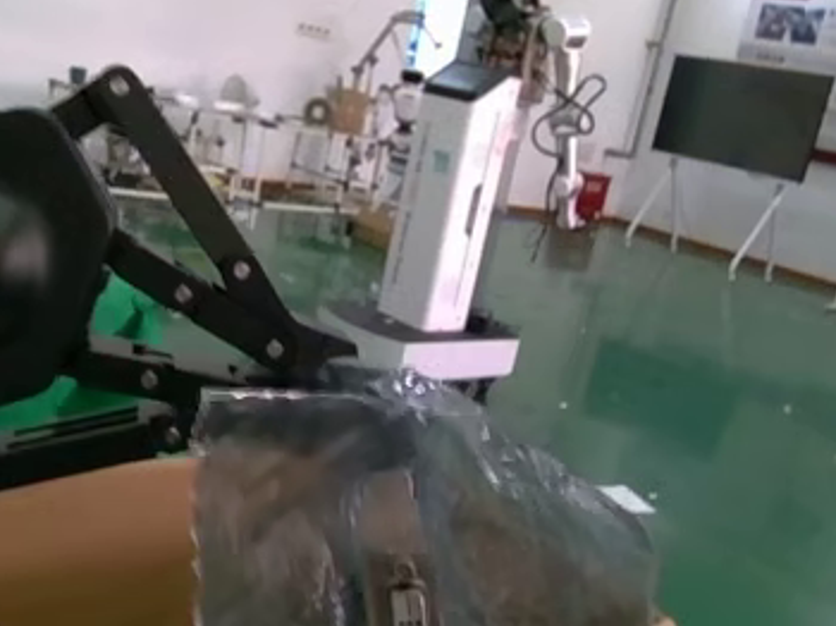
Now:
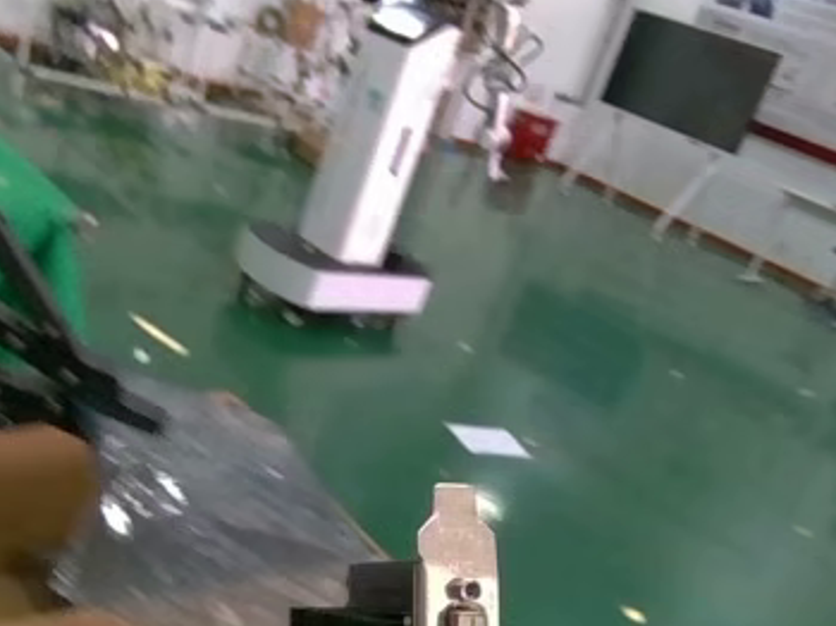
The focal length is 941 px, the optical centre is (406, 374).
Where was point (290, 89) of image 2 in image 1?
[343, 176]
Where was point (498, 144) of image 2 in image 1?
[572, 190]
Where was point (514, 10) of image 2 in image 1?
[573, 52]
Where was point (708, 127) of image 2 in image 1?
[768, 161]
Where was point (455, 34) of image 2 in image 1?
[514, 84]
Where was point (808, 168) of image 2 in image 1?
out of view
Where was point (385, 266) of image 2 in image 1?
[470, 330]
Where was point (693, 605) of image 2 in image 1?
out of view
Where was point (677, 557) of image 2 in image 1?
[834, 606]
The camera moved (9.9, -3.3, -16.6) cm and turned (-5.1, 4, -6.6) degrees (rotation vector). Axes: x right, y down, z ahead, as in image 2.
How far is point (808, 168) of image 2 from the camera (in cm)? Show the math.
In image 1: out of view, so can't triangulate
Depth ~ 679.1 cm
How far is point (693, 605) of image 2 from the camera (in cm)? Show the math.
In image 1: out of view, so can't triangulate
Depth ~ 259.2 cm
